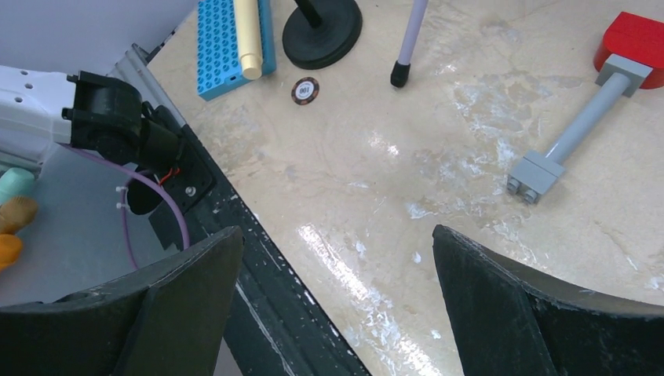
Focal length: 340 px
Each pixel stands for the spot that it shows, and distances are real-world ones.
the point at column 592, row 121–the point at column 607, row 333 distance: 30.2 centimeters
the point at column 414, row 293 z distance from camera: 32.0 centimeters
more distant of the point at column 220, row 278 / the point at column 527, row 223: the point at column 527, row 223
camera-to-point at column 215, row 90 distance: 50.3 centimeters
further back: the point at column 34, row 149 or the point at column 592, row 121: the point at column 34, row 149
